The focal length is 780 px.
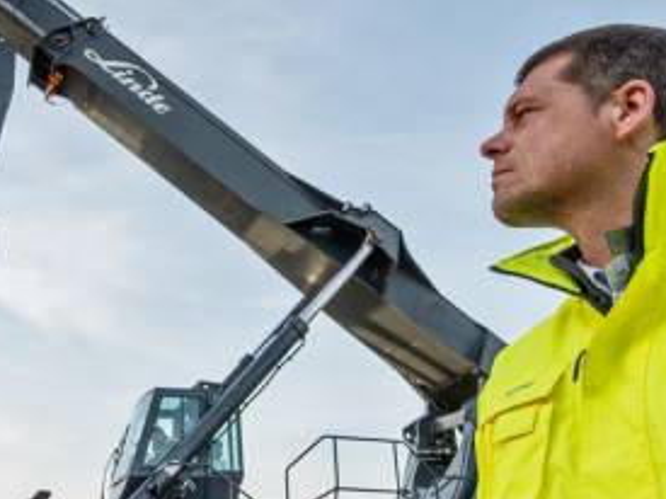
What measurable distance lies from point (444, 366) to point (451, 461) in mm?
927

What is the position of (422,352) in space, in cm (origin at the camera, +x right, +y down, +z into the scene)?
(75, 98, 800)

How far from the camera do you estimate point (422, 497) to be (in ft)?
27.1

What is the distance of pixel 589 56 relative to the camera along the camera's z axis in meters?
1.81

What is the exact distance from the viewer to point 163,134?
722cm

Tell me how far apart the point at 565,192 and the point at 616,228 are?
154 millimetres

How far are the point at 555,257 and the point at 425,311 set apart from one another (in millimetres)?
6031

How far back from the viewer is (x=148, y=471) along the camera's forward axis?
6.82m

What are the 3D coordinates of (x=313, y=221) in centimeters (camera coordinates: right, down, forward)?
(-25, -26, 751)

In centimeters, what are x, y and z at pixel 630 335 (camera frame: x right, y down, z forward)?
(46, 14, 146)

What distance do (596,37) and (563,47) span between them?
7 cm

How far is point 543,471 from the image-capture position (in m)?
1.50

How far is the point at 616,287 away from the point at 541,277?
0.55ft

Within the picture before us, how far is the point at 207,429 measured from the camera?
658 centimetres

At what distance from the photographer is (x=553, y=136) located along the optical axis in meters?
1.75

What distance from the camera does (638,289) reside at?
1.42 metres

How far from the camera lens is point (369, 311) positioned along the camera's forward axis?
25.4ft

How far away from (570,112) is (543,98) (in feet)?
0.25
